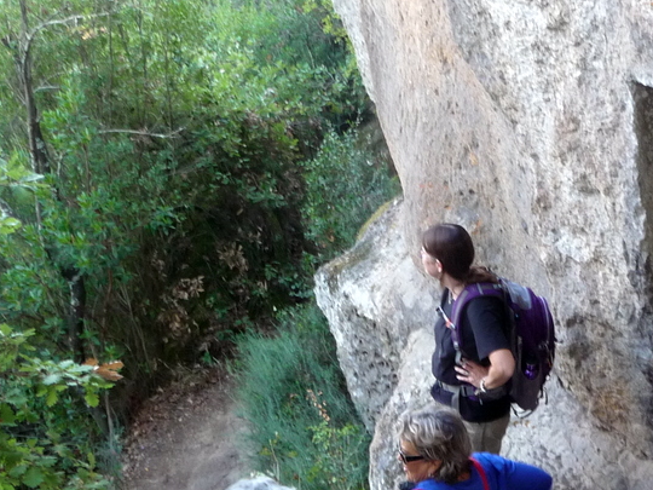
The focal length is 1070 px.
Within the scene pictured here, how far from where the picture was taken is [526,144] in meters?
4.84

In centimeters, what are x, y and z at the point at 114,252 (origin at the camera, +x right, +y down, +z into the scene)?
(-193, 7, 997)

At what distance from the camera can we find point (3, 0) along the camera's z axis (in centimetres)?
990

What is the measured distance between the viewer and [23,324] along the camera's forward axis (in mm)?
10053

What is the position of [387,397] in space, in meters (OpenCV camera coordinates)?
(0.40, 1.00, 6.98)

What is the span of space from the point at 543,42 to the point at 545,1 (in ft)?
0.60

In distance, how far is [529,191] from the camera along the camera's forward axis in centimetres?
494

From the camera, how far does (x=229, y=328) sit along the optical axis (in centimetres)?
1076

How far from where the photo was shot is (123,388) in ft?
33.7

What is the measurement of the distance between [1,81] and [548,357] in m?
7.50

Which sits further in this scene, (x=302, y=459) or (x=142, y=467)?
(x=142, y=467)

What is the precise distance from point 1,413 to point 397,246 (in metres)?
3.96

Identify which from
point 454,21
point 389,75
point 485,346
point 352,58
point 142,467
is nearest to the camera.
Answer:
point 485,346

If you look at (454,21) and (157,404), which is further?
(157,404)

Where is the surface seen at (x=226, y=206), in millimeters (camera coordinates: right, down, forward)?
(-1005, -393, 11026)

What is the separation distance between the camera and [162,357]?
34.9 feet

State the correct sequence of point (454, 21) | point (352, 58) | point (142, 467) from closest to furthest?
point (454, 21)
point (142, 467)
point (352, 58)

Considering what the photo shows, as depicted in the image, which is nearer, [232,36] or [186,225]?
[186,225]

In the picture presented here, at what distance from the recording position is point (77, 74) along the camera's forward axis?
32.8 feet

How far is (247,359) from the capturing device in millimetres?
9461

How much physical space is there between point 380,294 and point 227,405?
134 inches

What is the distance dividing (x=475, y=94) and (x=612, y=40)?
149 centimetres

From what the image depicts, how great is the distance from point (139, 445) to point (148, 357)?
3.37 feet
